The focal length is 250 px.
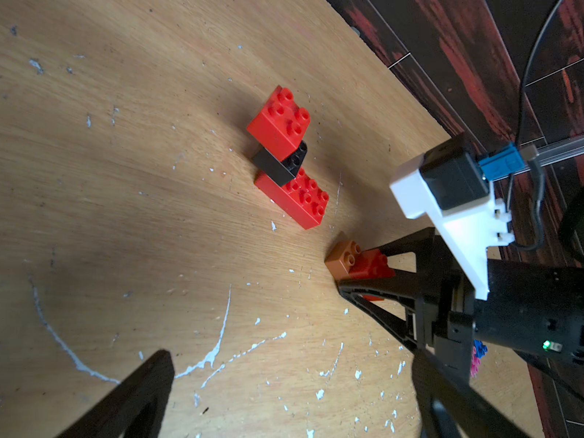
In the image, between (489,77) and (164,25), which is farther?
(489,77)

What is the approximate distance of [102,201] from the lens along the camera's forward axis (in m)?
0.136

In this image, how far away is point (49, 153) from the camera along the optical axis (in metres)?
0.126

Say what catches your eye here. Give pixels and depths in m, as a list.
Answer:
- black brick (285, 164): 0.181 m
- long red brick (301, 198): 0.207 m
- square red brick (278, 121): 0.157 m

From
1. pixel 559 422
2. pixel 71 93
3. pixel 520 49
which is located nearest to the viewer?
pixel 71 93

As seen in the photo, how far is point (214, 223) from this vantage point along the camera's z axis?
17.7 centimetres

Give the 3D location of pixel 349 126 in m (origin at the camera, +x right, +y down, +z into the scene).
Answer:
(0.078, -0.118, 0.337)

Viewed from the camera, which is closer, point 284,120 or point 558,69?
point 284,120

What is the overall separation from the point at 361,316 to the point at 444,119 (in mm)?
525

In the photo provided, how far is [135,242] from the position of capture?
0.141m

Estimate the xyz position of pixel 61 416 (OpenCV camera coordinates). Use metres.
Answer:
(-0.103, 0.083, 0.106)

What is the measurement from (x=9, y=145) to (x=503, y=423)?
0.214 meters

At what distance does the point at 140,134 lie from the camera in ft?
0.518

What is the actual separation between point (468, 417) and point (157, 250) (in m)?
0.156

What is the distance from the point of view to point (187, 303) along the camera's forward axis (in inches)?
5.97

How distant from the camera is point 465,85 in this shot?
495mm

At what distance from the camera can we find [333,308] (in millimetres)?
232

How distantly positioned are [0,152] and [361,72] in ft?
1.447
